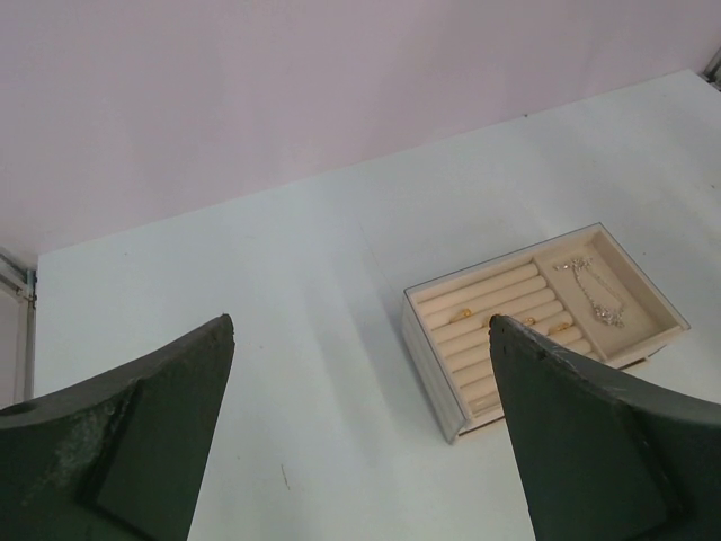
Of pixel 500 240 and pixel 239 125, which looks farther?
pixel 500 240

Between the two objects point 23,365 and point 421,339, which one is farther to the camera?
point 23,365

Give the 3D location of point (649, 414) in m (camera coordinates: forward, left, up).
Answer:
(0.068, -0.044, -0.022)

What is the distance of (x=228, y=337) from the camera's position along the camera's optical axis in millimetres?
145

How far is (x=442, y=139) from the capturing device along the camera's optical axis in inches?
27.17

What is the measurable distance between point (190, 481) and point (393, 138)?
60.1 cm

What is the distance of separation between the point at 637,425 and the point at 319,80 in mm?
536

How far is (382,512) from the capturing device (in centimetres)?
42.0

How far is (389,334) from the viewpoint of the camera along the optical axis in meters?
0.52

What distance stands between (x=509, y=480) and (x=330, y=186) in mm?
438

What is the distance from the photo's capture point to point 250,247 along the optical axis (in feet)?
1.93

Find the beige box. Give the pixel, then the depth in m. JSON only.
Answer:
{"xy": [428, 367], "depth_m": 0.438}

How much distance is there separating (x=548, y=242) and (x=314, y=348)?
28.3 centimetres

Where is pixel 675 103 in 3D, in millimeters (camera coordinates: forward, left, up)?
(725, -518, 284)

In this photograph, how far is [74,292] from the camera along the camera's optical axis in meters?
0.56

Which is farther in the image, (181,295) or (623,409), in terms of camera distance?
(181,295)

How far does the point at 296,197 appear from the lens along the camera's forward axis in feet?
2.08

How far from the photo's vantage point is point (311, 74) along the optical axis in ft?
1.70
